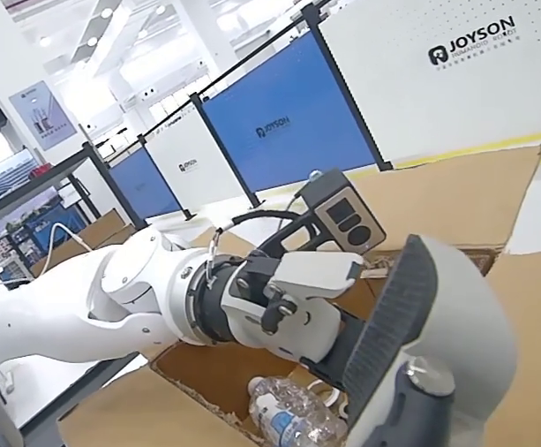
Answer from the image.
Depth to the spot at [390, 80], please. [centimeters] 245.7 cm
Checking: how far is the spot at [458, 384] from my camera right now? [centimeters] 8.0 cm
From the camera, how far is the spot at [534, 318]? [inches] 12.5 in
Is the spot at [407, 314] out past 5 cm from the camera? yes
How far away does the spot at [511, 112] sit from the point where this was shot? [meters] 2.214 m
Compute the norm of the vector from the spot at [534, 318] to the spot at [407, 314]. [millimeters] 280 mm
